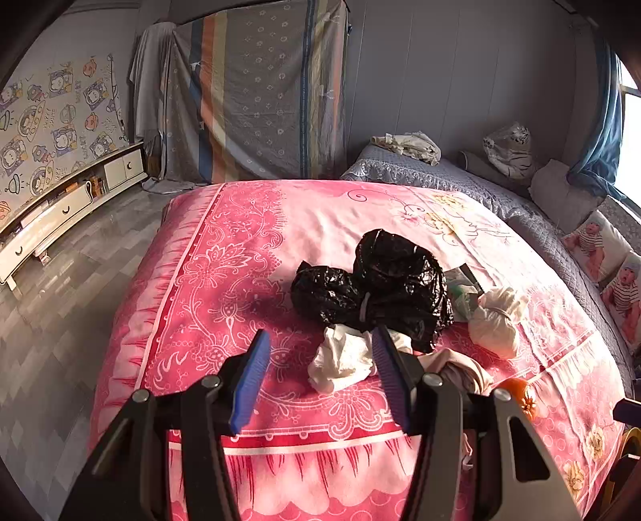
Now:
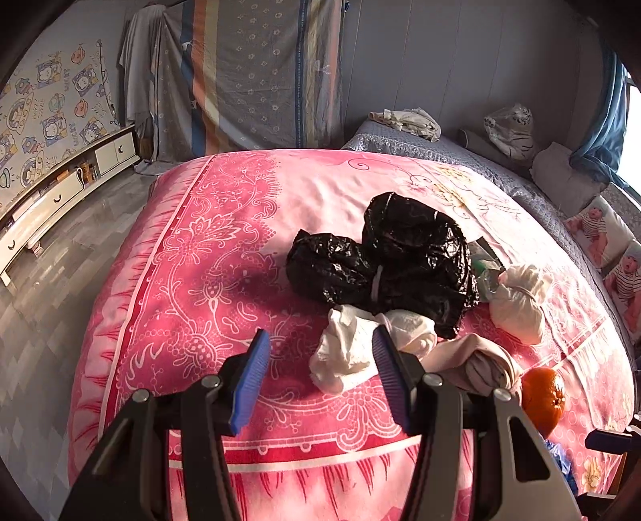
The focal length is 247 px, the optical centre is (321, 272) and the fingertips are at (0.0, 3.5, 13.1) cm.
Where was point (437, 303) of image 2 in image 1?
[414, 323]
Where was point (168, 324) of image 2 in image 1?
[192, 337]
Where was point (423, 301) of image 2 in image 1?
[402, 322]
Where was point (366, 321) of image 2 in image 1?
[354, 337]
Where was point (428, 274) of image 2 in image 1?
[407, 299]
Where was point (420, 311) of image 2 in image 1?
[399, 329]
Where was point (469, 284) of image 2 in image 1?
[444, 307]
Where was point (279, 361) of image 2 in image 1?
[284, 368]
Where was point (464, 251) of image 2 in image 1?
[440, 279]
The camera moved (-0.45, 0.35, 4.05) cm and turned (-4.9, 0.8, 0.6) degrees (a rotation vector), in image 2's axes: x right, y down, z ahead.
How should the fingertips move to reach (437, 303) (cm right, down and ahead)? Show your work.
In image 1: (414, 323)
Lens distortion: too large to triangulate
Depth ≈ 15.3 cm
Right of the camera ≈ 7.9 cm
Down from the camera ≈ 2.1 cm
Offset = (right, down, depth) − fingertips = (7.9, 2.1, 15.3) − (0.0, 3.5, 13.1) = (7.9, -1.4, 2.2) cm
Between the fingers? no
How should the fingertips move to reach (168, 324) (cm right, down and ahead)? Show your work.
In image 1: (192, 337)
Lens distortion: too large to triangulate
Depth ≈ 15.1 cm
Right of the camera ≈ -11.0 cm
Down from the camera ≈ 3.7 cm
Offset = (right, down, depth) − fingertips = (-11.0, 3.7, 15.1) − (0.0, 3.5, 13.1) = (-11.0, 0.2, 2.0) cm
Between the fingers? no
